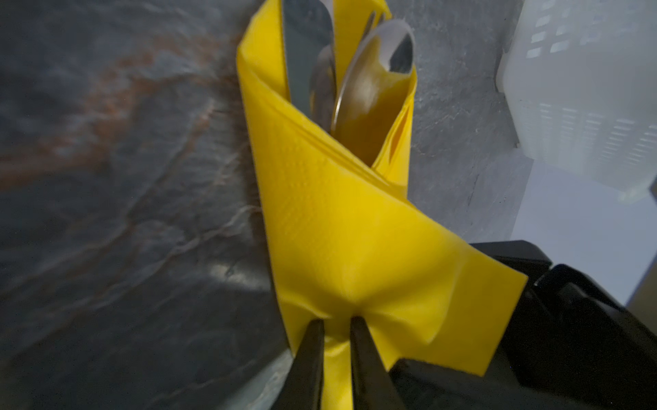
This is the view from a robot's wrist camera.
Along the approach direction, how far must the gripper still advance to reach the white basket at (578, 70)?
4.0 inches

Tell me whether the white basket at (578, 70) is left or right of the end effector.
right

